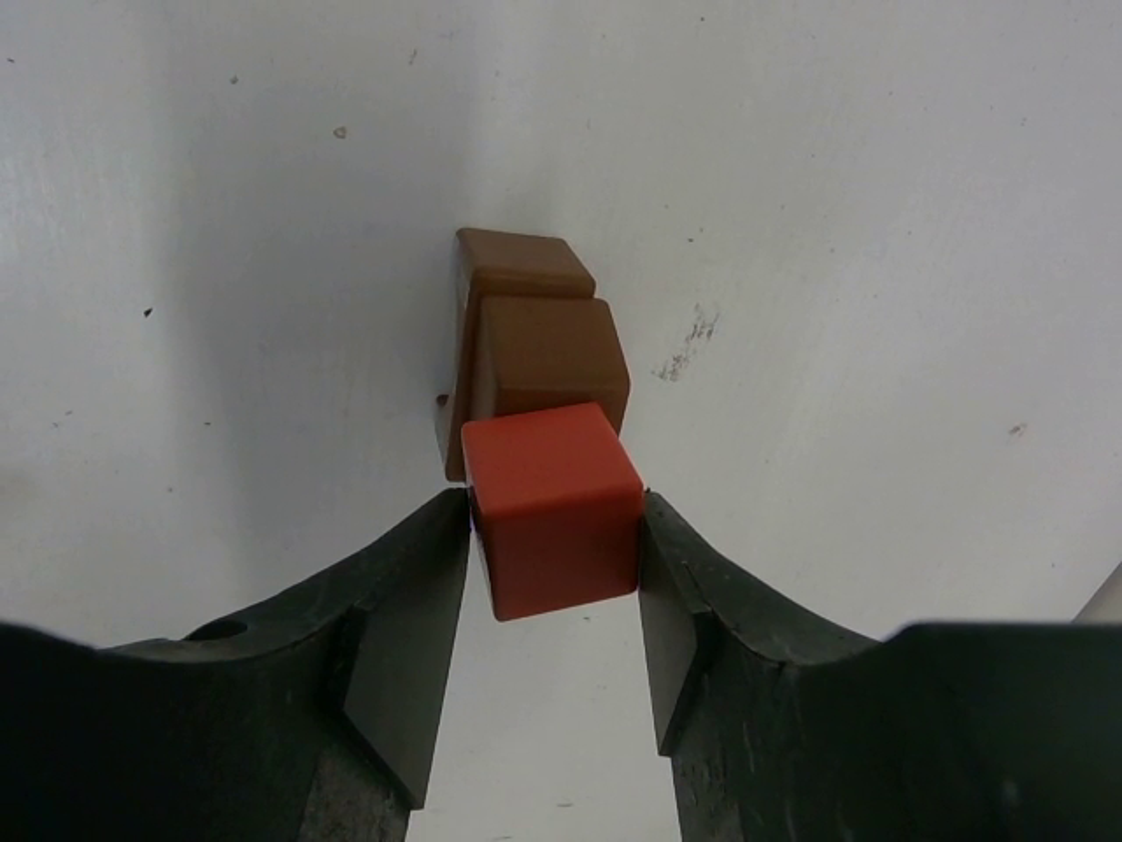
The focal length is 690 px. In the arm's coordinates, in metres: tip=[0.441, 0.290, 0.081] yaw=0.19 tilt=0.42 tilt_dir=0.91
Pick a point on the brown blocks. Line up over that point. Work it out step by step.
Brown blocks: at (547, 349)
Where the gripper would land: (549, 504)
Offset right in the image: about 0.004 m
Offset up in the image: about 0.029 m
Image right, in the arm's axes = (cos(yaw), sin(yaw)) = (cos(0.19), sin(0.19)) = (0.982, 0.189)
Image up, in the arm's axes = (-sin(yaw), cos(yaw)) = (-0.189, 0.982)
Move = offset right * image right + offset up * image up = 0.004 * (0.982, 0.189) + 0.029 * (-0.189, 0.982) = (-0.002, 0.029) m
Goal = tip + move = (0.441, 0.290) + (-0.002, 0.029) = (0.439, 0.319) m
Length of the move = sqrt((-0.002)^2 + 0.029^2) = 0.029 m
Already lined up (within 0.02 m)? 0.029 >= 0.02, so no
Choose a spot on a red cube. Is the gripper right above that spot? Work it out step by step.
Red cube: at (553, 506)
Where the gripper would land: (549, 504)
Offset right in the image: about -0.005 m
Offset up in the image: about 0.019 m
Image right, in the arm's axes = (cos(yaw), sin(yaw)) = (cos(0.19), sin(0.19)) = (0.982, 0.189)
Image up, in the arm's axes = (-sin(yaw), cos(yaw)) = (-0.189, 0.982)
Move = offset right * image right + offset up * image up = -0.005 * (0.982, 0.189) + 0.019 * (-0.189, 0.982) = (-0.009, 0.018) m
Goal = tip + move = (0.441, 0.290) + (-0.009, 0.018) = (0.432, 0.308) m
Length of the move = sqrt((-0.009)^2 + 0.018^2) = 0.02012 m
Lined up (within 0.02 m)? 0.02012 >= 0.02, so no
